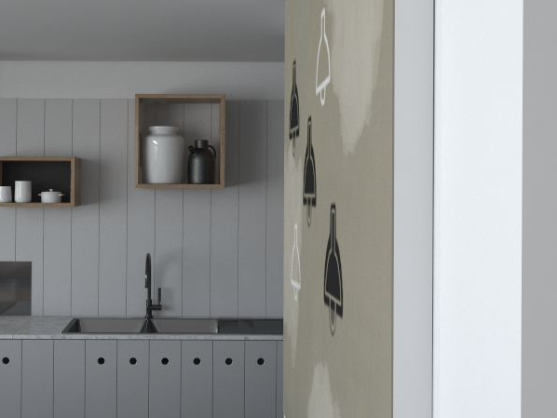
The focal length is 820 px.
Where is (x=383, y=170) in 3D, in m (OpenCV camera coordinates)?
(0.15, -0.06, 1.23)

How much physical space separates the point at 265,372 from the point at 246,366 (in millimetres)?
99

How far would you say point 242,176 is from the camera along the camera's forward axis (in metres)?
4.52

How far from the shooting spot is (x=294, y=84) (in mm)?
2224

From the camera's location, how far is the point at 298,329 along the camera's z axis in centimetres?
215

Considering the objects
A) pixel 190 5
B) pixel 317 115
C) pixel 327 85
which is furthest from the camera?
pixel 190 5

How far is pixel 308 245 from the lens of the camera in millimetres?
1968

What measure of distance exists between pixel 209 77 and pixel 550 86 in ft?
12.2

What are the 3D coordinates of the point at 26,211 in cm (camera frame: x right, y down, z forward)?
(-138, 2, 439)

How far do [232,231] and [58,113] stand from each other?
1157mm

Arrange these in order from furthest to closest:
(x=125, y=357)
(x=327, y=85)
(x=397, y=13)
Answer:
(x=125, y=357), (x=327, y=85), (x=397, y=13)

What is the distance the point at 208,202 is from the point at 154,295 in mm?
590

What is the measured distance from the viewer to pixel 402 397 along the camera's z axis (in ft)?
3.90

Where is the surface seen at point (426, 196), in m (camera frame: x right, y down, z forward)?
(0.21, -0.02, 1.18)

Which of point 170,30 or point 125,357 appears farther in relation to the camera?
point 125,357

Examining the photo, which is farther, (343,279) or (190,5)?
(190,5)

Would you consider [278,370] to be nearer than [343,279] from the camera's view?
No

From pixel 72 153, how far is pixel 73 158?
0.26 meters

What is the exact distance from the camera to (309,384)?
1.95 meters

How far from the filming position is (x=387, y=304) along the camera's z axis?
3.95 feet

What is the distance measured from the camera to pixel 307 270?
78.0 inches

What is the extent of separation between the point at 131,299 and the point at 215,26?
1.70m

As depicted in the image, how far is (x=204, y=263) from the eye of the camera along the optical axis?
4.51 metres
